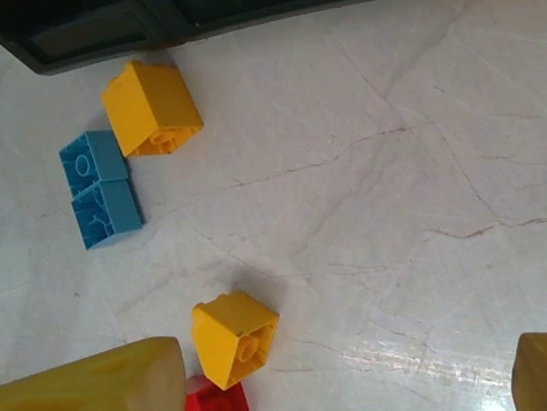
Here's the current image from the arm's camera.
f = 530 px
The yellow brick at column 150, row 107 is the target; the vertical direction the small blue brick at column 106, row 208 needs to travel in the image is up.
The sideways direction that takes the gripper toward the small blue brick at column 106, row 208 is left.
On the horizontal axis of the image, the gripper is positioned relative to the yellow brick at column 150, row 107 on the right.
